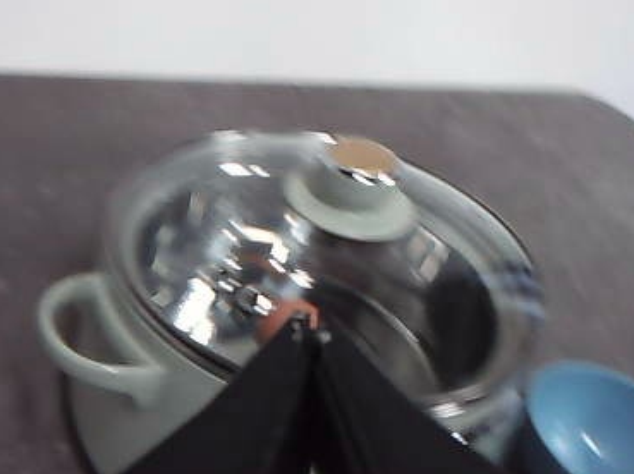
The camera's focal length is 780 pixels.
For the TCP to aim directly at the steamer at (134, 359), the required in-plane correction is 8 centimeters left and 13 centimeters down.
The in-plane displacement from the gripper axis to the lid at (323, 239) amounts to 1 centimeter right and 10 centimeters down.
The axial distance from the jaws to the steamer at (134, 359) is 18 centimeters.
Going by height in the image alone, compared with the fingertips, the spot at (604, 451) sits lower.
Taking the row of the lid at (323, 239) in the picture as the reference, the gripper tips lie below it.
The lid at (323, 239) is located 26 centimeters from the end effector's fingertips.
